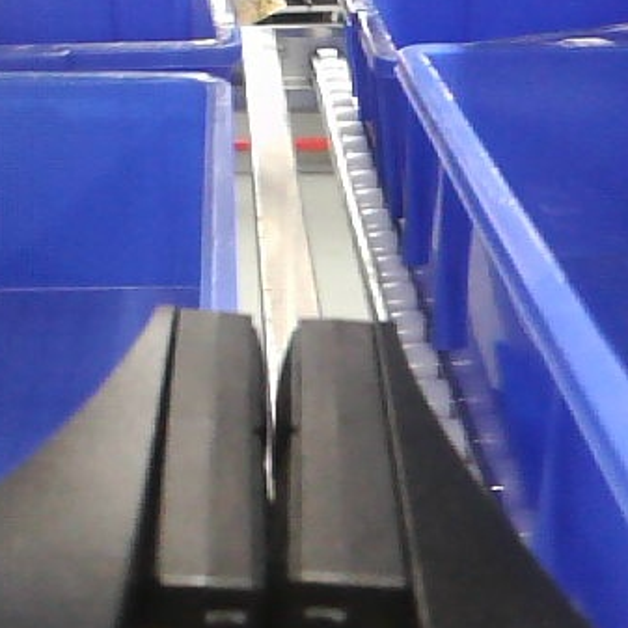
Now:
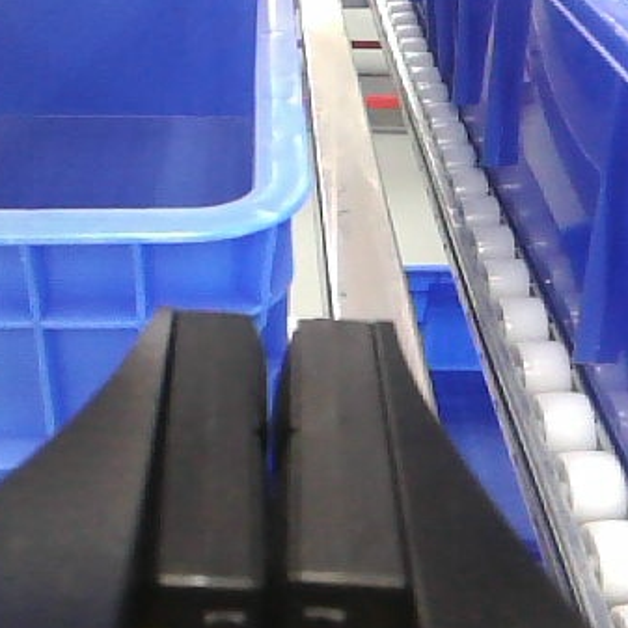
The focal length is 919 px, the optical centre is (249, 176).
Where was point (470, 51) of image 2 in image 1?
[418, 215]
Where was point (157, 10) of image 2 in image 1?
[104, 189]
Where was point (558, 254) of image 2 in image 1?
[506, 465]
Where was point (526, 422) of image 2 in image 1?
out of view
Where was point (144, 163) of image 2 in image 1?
[92, 350]
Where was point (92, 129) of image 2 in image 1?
[39, 306]
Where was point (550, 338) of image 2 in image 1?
hidden
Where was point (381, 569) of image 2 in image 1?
on the gripper
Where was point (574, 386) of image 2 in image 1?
hidden
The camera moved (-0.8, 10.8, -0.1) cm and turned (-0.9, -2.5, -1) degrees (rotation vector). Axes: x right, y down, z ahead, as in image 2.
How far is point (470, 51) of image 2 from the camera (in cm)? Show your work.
Same point in image 1: (418, 215)
Lens distortion: small
Corrected for the turn = (418, 215) rotated by (0.9, 2.5, 1) degrees = (459, 204)
Shift in y = 204 - 51 = 153 px
Pixels from centre = 204 - 176 = 28 px
Depth = (focal length × move down - pixels from centre × move ahead) / shift = (919 × 10.8 - 28 × (-0.1)) / 153 = (9925.2 - (-2.8)) / 153 = 9928 / 153 = 64.9 cm
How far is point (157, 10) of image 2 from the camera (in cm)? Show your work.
Same point in image 1: (104, 189)
Lens distortion: small
Corrected for the turn = (104, 189) rotated by (0.9, 2.5, 1) degrees = (145, 172)
Shift in y = 172 - 10 = 162 px
Pixels from centre = 172 - 176 = -4 px
Depth = (focal length × move down - pixels from centre × move ahead) / shift = (919 × 10.8 - (-4) × (-0.1)) / 162 = (9925.2 - 0.4) / 162 = 9924.8 / 162 = 61.3 cm
